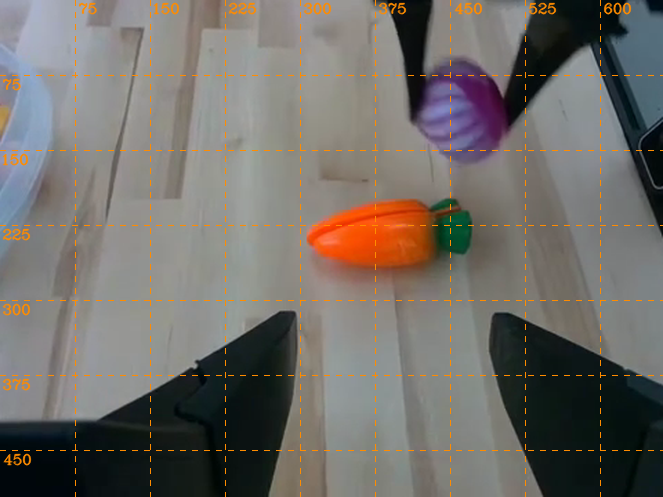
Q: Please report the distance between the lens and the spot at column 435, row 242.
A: 25.1 centimeters
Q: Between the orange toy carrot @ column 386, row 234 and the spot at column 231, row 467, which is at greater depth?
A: The orange toy carrot @ column 386, row 234
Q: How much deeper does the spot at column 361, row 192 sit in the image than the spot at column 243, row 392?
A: 22.4 centimeters
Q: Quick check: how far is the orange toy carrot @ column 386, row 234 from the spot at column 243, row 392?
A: 18.2 centimeters
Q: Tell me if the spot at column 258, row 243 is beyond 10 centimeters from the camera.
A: Yep
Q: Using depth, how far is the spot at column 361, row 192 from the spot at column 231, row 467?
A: 24.0 centimeters
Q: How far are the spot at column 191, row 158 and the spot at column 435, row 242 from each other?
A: 16.9 centimeters
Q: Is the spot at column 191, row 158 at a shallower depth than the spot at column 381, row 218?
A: Nope
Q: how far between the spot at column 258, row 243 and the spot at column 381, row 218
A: 7.9 centimeters
